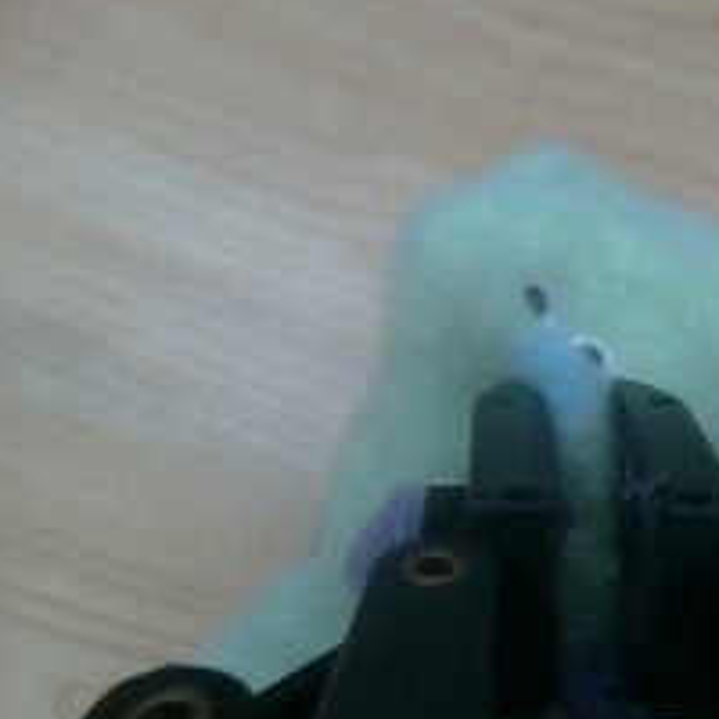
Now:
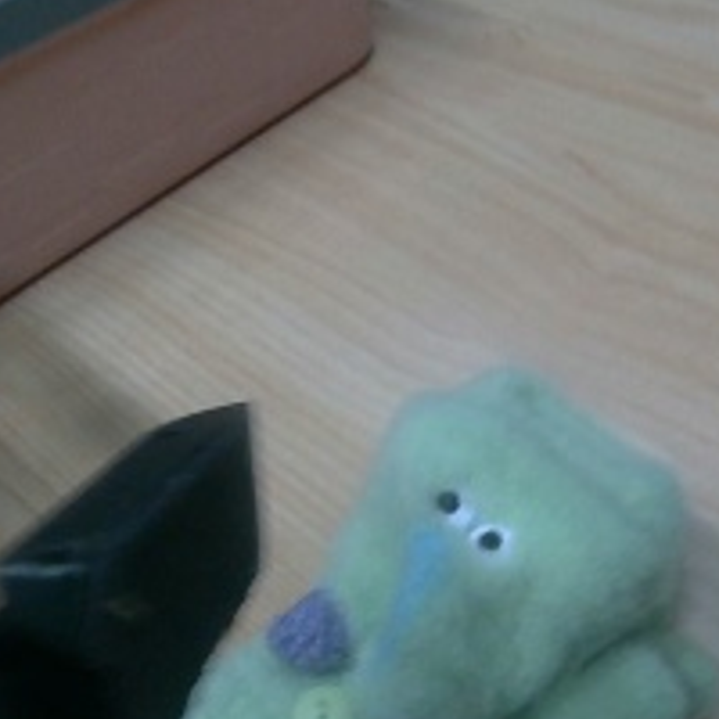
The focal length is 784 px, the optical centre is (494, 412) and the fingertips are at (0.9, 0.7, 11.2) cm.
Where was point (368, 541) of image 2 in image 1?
[438, 397]
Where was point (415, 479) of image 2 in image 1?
[490, 275]
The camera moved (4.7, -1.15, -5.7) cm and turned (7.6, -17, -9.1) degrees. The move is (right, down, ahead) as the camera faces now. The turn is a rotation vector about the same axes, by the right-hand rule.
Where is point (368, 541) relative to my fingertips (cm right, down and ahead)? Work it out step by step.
Match in image 1: (438, 397)
Lens distortion: small
With the camera's turn undone = (438, 397) rotated by (-7.6, 17, 9.1) degrees = (668, 513)
Disparity in x = 668 - 368 = 300 px
Pixels from centre = 668 - 494 = 174 px
Depth = (focal length * move right - pixels from centre * move ahead) / disparity = (784 * 4.7 - 174 * (-5.7)) / 300 = (3684.8 - (-991.8)) / 300 = 4676.6 / 300 = 15.6 cm
Right of the camera = (x - centre x) * depth / focal length = (368 - 494) * 15.6 / 784 = -2.5 cm
Down from the camera = (y - centre y) * depth / focal length = (541 - 412) * 15.6 / 784 = 2.6 cm
Offset = (right, down, depth) - fingertips = (-2.5, 2.6, 15.6) - (0.9, 0.7, 11.2) = (-3.4, 1.9, 4.4) cm
Between the fingers? no
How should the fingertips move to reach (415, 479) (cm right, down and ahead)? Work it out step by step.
Match in image 1: (490, 275)
Lens distortion: small
With the camera's turn undone = (490, 275) rotated by (-7.6, 17, 9.1) degrees = (742, 397)
Disparity in x = 742 - 415 = 327 px
Pixels from centre = 742 - 494 = 248 px
Depth = (focal length * move right - pixels from centre * move ahead) / disparity = (784 * 4.7 - 248 * (-5.7)) / 327 = (3684.8 - (-1413.6)) / 327 = 5098.4 / 327 = 15.6 cm
Right of the camera = (x - centre x) * depth / focal length = (415 - 494) * 15.6 / 784 = -1.6 cm
Down from the camera = (y - centre y) * depth / focal length = (479 - 412) * 15.6 / 784 = 1.3 cm
Offset = (right, down, depth) - fingertips = (-1.6, 1.3, 15.6) - (0.9, 0.7, 11.2) = (-2.5, 0.6, 4.4) cm
Between the fingers? no
